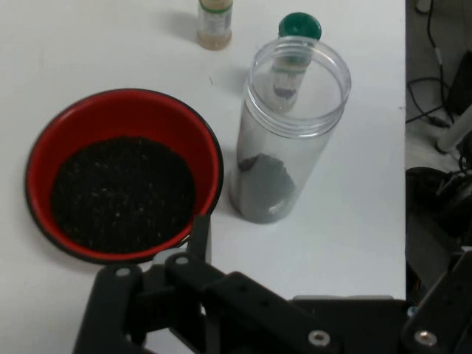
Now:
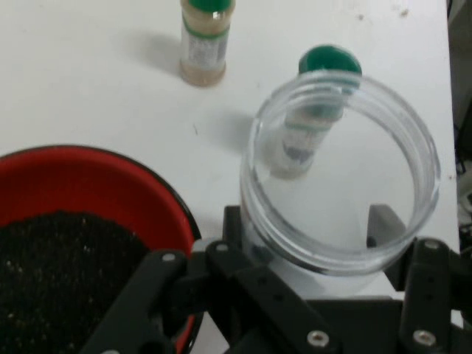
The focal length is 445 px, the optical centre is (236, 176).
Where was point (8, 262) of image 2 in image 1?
[96, 163]
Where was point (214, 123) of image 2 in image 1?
[224, 76]
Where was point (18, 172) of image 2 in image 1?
[98, 107]
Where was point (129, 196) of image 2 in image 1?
[169, 122]
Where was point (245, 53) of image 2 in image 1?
[246, 23]
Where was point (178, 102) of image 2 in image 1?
[197, 61]
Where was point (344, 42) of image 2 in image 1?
[321, 11]
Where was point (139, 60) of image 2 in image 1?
[167, 32]
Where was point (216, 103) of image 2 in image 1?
[225, 61]
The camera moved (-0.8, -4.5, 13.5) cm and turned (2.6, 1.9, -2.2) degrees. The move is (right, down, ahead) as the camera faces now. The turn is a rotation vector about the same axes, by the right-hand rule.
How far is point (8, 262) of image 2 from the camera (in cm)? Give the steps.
Match in image 1: (96, 163)
Lens distortion: small
With the camera's turn undone = (96, 163) rotated by (-2.6, -1.9, 2.2) degrees = (80, 177)
Parallax in y = 177 − 262 = -85 px
Pixels from centre = 177 − 176 = 1 px
Depth = (focal length × move down − pixels from centre × move ahead) / parallax = (445 × (-4.5) − 1 × 13.5) / (-85) = (-2002.5 − 13.5) / (-85) = -2016 / (-85) = 23.7 cm
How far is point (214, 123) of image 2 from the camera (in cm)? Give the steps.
Match in image 1: (224, 76)
Lens distortion: small
With the camera's turn undone = (224, 76) rotated by (-2.6, -1.9, 2.2) degrees = (213, 96)
Parallax in y = 96 − 123 = -27 px
Pixels from centre = 96 − 176 = -80 px
Depth = (focal length × move down − pixels from centre × move ahead) / parallax = (445 × (-4.5) − (-80) × 13.5) / (-27) = (-2002.5 − (-1080)) / (-27) = -922.5 / (-27) = 34.2 cm
